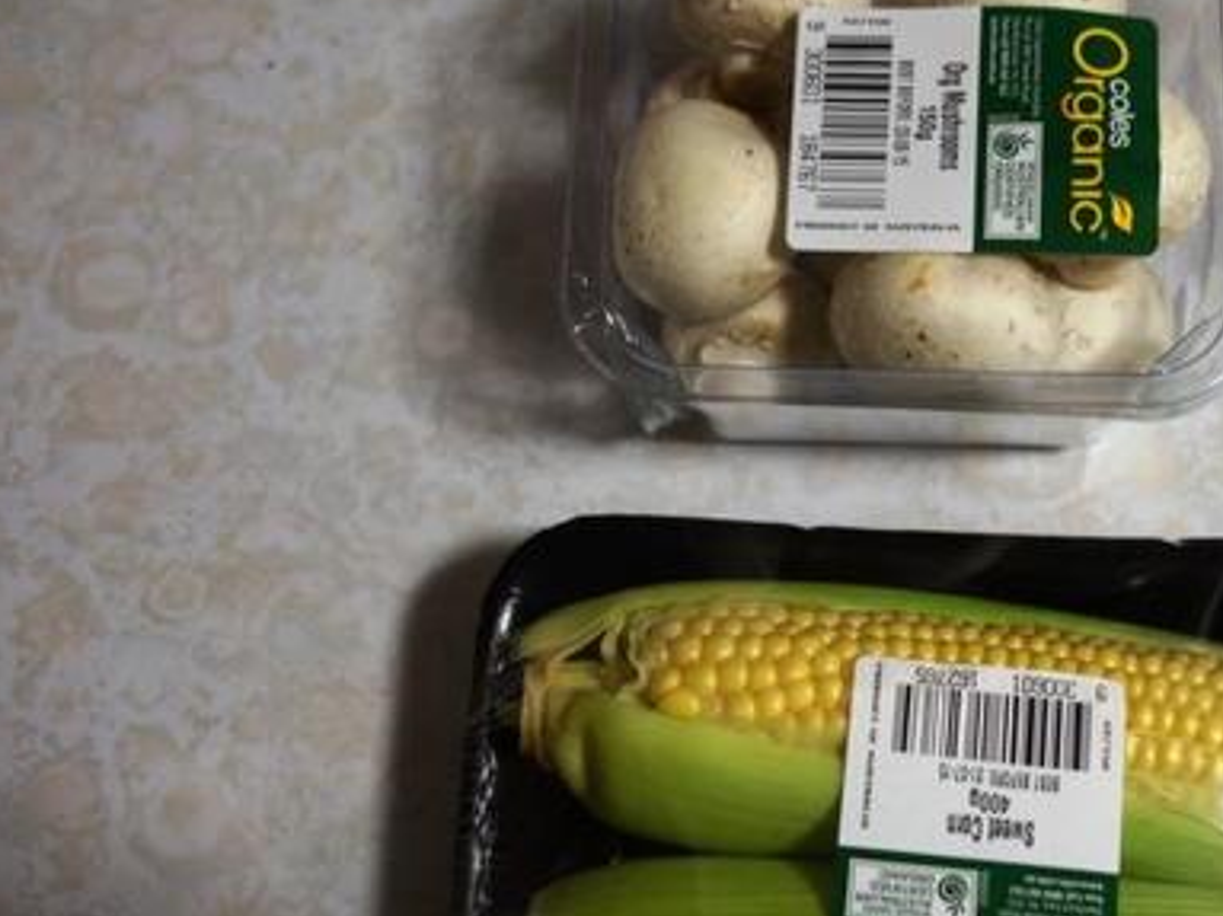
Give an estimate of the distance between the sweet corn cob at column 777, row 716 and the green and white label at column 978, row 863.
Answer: approx. 5.2 cm
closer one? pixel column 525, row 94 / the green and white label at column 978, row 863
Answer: the green and white label at column 978, row 863
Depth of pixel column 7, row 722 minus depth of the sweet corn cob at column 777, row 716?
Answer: approx. 6.9 cm
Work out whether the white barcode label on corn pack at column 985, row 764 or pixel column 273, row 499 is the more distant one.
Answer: pixel column 273, row 499
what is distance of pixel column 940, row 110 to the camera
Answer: approx. 47.0 cm
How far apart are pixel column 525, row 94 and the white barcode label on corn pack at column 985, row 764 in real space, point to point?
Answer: approx. 22.5 cm
